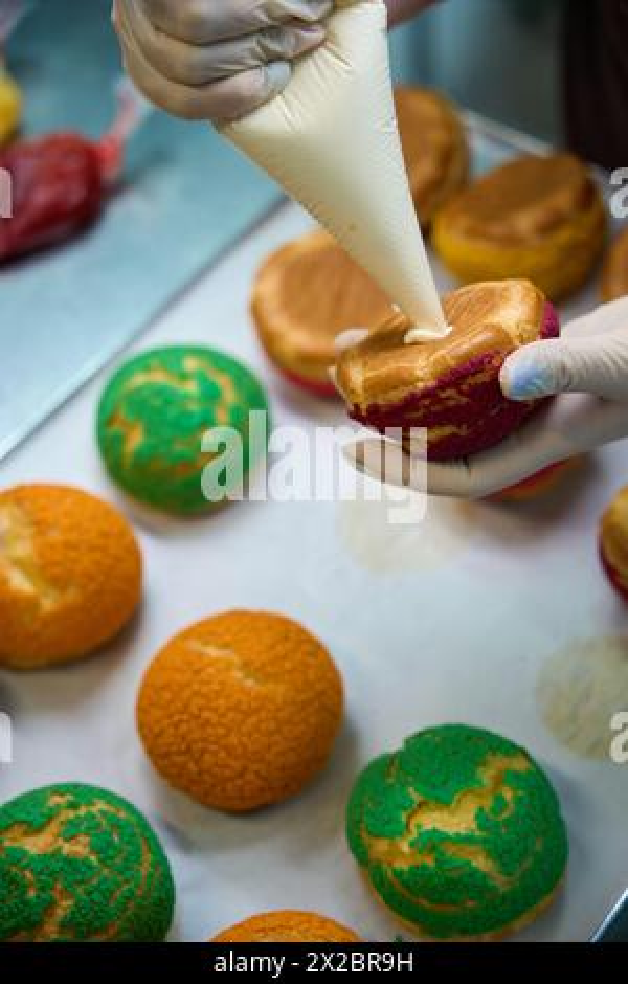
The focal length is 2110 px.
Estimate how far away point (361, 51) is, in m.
0.642
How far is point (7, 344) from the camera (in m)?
0.848
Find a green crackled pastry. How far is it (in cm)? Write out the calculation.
Position in the image: (459, 834)
Opposite edges: (371, 763), (547, 905)
Apparent size = sqrt((547 - 371)**2 + (905 - 763)**2) = 226 px
Real size ~ 7.4 cm
Depth = focal length * real size / apparent size = 2110 * 7.4 / 226 = 69.1 cm
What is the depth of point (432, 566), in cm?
79.6
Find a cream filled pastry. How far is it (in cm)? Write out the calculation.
Position in the image: (449, 369)
Opposite edges: (356, 419), (555, 312)
Apparent size = sqrt((555 - 356)**2 + (419 - 312)**2) = 226 px
Real size ~ 7.2 cm
Depth = focal length * real size / apparent size = 2110 * 7.2 / 226 = 67.2 cm
